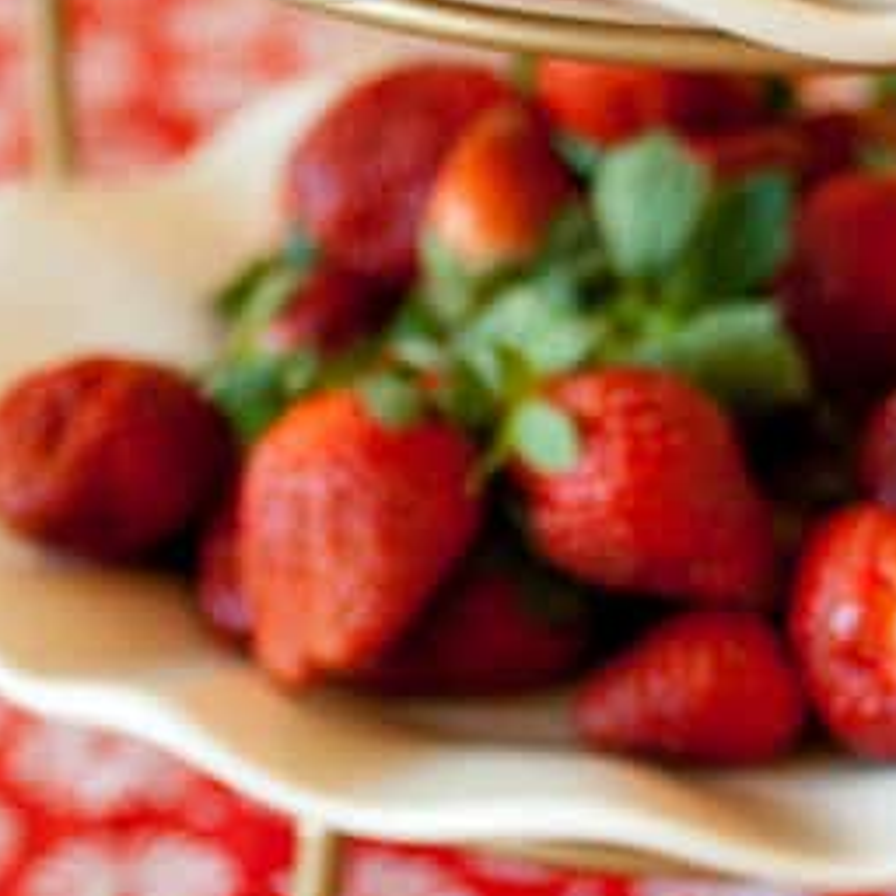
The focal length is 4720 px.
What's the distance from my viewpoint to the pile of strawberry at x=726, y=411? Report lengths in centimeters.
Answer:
About 73.0 centimeters from the camera.
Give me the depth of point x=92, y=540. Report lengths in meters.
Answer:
It's roughly 0.738 meters from the lens.
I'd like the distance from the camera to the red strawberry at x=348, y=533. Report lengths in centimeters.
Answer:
Around 70.5 centimeters.
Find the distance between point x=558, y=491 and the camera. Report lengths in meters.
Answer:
0.710 meters, roughly.
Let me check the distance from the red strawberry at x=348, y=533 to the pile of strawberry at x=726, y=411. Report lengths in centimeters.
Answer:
Roughly 6.6 centimeters in a straight line.
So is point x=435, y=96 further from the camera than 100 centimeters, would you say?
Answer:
nope
